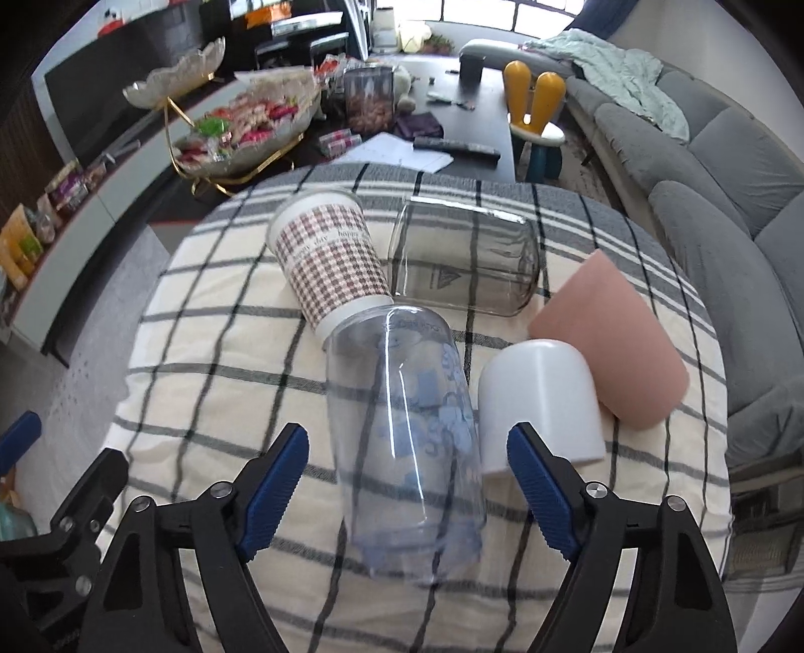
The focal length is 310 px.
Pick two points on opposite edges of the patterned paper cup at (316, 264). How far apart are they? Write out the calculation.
Actual size ≈ 5.9 cm
Edge pixels: (286, 281), (371, 236)
Size in the image = √((371 - 286)² + (281 - 236)²) = 96 px
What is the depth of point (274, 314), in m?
0.22
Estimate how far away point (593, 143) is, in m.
1.08
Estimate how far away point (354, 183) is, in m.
0.29
